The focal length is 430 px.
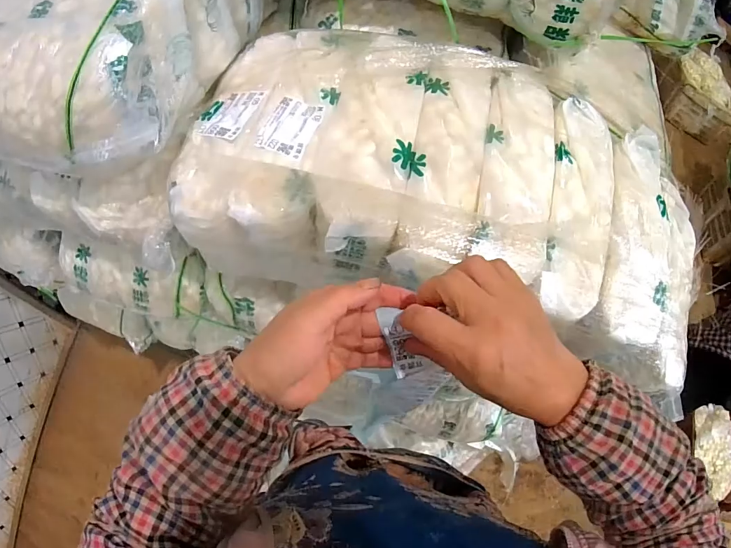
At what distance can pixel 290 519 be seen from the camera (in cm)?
25.5

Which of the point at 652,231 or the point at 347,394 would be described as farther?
the point at 347,394

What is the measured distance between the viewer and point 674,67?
5.765ft

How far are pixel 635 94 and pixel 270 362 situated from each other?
62.7cm

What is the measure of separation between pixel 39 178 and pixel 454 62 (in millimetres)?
479

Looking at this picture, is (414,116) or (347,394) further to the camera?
(347,394)

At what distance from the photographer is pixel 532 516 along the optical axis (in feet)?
3.631

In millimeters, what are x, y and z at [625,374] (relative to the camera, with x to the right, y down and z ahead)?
(300, 105, 422)

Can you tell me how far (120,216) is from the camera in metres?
0.410

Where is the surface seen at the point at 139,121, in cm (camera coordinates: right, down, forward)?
(-20.0, -14.5, 33.5)

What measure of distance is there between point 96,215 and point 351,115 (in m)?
0.289

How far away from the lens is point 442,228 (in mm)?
361

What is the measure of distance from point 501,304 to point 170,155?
1.252ft

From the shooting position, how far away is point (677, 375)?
0.376 metres

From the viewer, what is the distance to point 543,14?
0.388 meters

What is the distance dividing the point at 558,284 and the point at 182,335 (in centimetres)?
75.0

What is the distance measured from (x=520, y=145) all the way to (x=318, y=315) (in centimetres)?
27.6

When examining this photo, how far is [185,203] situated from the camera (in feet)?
1.231

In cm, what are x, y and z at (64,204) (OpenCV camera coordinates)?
(-33.9, -9.2, 40.3)

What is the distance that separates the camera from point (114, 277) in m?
0.557
